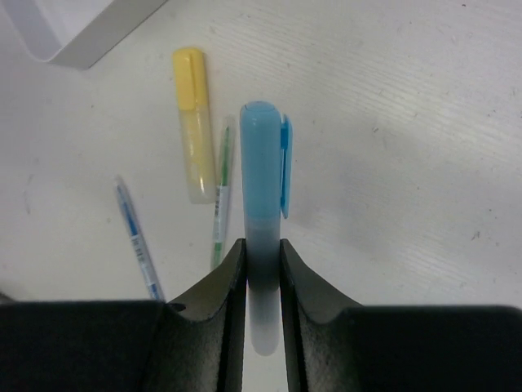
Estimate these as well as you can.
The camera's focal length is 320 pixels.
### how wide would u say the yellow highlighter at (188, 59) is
Approx. 2.2 centimetres.

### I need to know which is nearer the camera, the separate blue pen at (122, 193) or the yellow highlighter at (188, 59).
The yellow highlighter.

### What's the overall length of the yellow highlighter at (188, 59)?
Approx. 11.9 centimetres.

